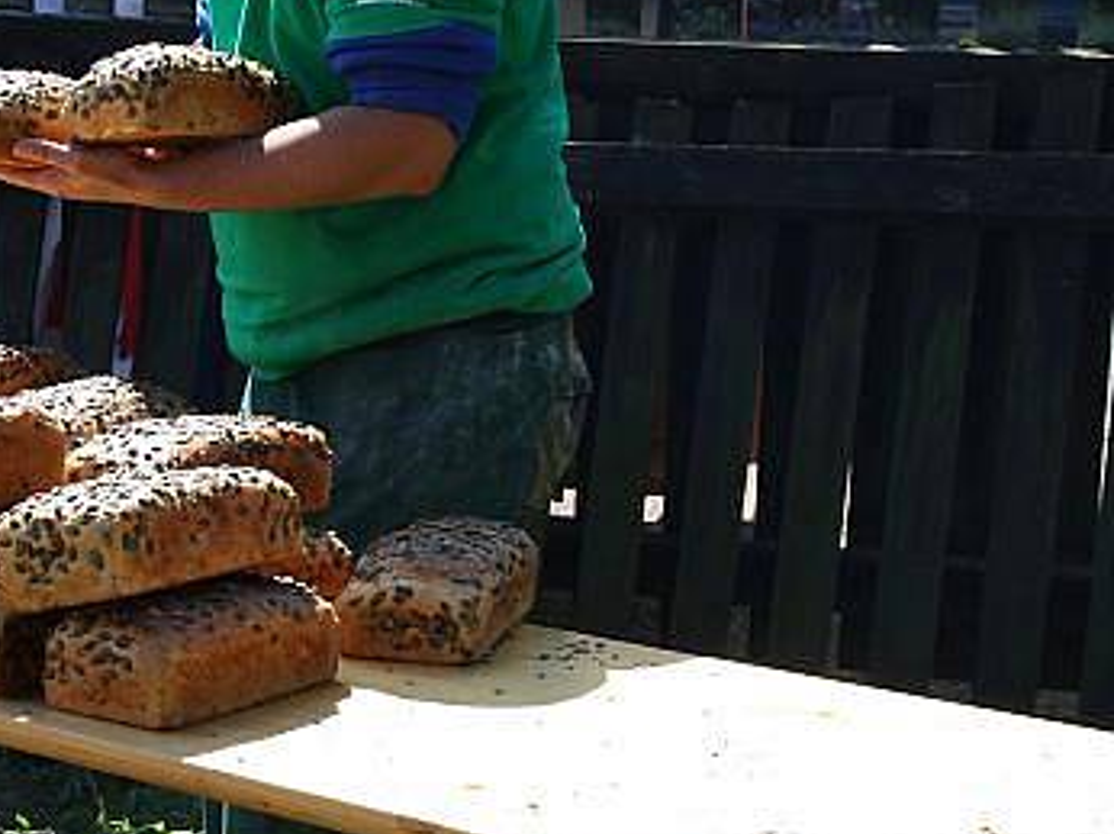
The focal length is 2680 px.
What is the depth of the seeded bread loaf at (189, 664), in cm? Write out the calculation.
Edge pixels: (40, 692), (339, 629)
Real span ≈ 30.9 cm
Apparent span = √((339 − 40)² + (692 − 629)²) = 306 px
Distance from the camera = focal length × real span / apparent span = 2680 × 30.9 / 306 = 270.6 cm
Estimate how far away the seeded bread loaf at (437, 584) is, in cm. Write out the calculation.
Edge pixels: (338, 596), (535, 595)
Real span ≈ 21.3 cm
Apparent span = √((535 − 338)² + (596 − 595)²) = 197 px
Distance from the camera = focal length × real span / apparent span = 2680 × 21.3 / 197 = 289.8 cm
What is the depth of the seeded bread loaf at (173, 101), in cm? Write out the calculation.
Edge pixels: (66, 96), (285, 96)
Real span ≈ 24.5 cm
Apparent span = 285 − 66 = 219 px
Distance from the camera = focal length × real span / apparent span = 2680 × 24.5 / 219 = 299.8 cm
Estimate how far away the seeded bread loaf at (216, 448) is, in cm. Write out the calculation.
Edge pixels: (74, 452), (332, 488)
Real span ≈ 29.0 cm
Apparent span = √((332 − 74)² + (488 − 452)²) = 260 px
Distance from the camera = focal length × real span / apparent span = 2680 × 29.0 / 260 = 298.9 cm
